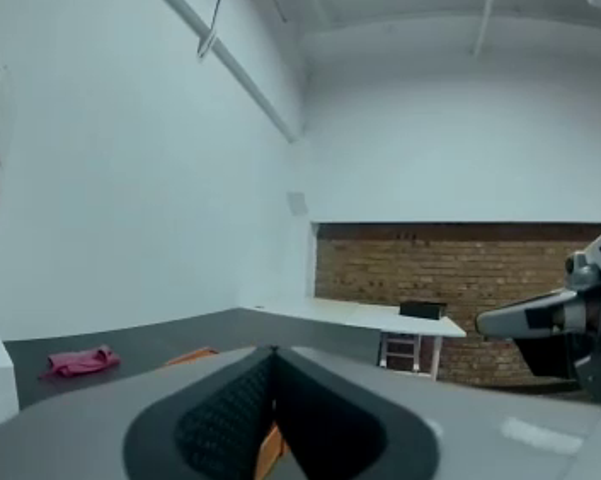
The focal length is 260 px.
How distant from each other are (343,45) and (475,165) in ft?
5.014

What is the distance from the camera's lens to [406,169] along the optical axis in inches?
74.22

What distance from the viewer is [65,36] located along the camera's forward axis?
41.9 centimetres

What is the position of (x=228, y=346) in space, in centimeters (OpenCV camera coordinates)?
(-21.2, 32.7, 73.5)

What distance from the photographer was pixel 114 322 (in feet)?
2.242

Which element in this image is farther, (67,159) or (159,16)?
(159,16)

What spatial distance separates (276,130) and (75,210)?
4.898 feet

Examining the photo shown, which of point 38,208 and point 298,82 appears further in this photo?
point 298,82

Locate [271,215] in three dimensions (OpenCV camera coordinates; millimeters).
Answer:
(-196, -168, 1734)

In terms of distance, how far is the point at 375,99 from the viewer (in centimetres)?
200.5

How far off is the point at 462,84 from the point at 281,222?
1.891 meters

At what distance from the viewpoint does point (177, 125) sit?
0.902 m

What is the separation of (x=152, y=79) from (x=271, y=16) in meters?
1.339

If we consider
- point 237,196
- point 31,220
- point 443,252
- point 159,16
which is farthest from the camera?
point 443,252

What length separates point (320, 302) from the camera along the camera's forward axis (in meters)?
1.797

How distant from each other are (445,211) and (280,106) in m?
1.417

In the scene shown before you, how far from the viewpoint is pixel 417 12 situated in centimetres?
157.2

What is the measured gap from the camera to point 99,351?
1.427 ft

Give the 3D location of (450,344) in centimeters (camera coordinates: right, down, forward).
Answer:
(114.2, 79.4, 178.1)

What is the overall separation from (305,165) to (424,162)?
954 mm

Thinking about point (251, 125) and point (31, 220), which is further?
point (251, 125)

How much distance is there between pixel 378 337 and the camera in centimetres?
97.4

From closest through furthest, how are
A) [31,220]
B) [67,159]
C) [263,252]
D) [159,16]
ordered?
1. [31,220]
2. [67,159]
3. [159,16]
4. [263,252]
